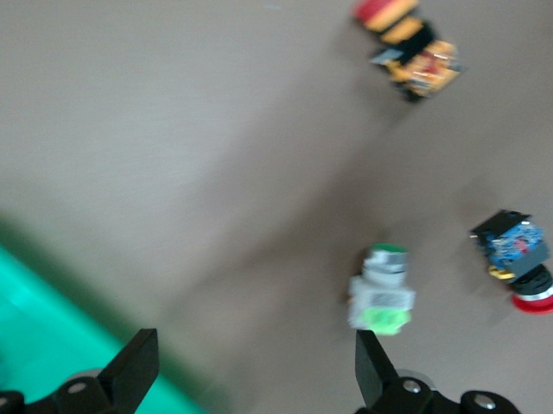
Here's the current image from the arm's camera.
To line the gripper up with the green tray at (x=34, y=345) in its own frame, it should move 16.9 cm left and 4.4 cm down.
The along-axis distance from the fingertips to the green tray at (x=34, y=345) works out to 7.6 cm.
